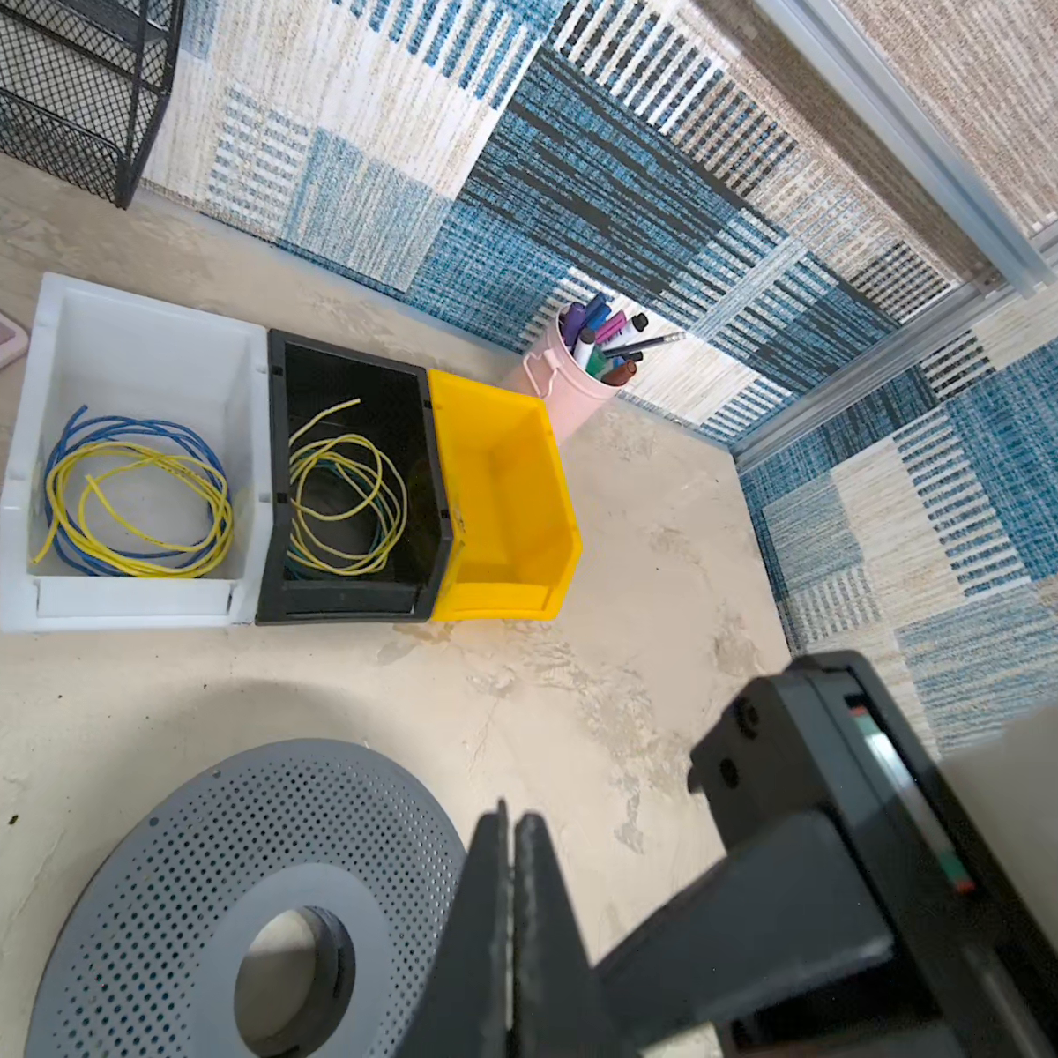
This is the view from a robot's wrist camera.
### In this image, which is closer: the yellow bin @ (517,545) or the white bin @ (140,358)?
The white bin

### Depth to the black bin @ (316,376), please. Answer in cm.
~43.9 cm

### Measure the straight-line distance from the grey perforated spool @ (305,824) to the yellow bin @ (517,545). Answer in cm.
~29.0 cm

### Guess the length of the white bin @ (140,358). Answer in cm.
~18.6 cm

